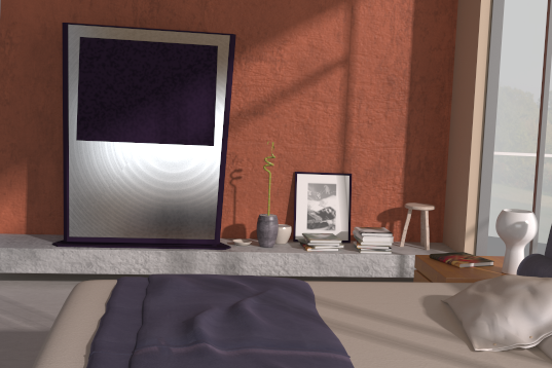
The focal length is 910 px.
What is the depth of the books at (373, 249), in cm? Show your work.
Endpoints: (355, 247), (391, 250)
Real size: about 27.9 cm
Apparent size = sqrt((391 - 355)^2 + (250 - 247)^2) = 36 px
Distance = focal length * real size / apparent size = 910 * 27.9 / 36 = 705.2 cm
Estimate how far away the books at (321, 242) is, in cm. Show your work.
Endpoints: (306, 241), (342, 241)
Real size: about 27.5 cm
Apparent size = 342 - 306 = 36 px
Distance = focal length * real size / apparent size = 910 * 27.5 / 36 = 695.1 cm
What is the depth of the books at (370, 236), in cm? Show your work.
Endpoints: (353, 235), (393, 237)
Real size: about 31.3 cm
Apparent size = sqrt((393 - 353)^2 + (237 - 235)^2) = 40 px
Distance = focal length * real size / apparent size = 910 * 31.3 / 40 = 712.1 cm
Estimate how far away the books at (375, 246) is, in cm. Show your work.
Endpoints: (356, 246), (391, 247)
Real size: about 27.0 cm
Apparent size = sqrt((391 - 356)^2 + (247 - 246)^2) = 35 px
Distance = focal length * real size / apparent size = 910 * 27.0 / 35 = 702.0 cm
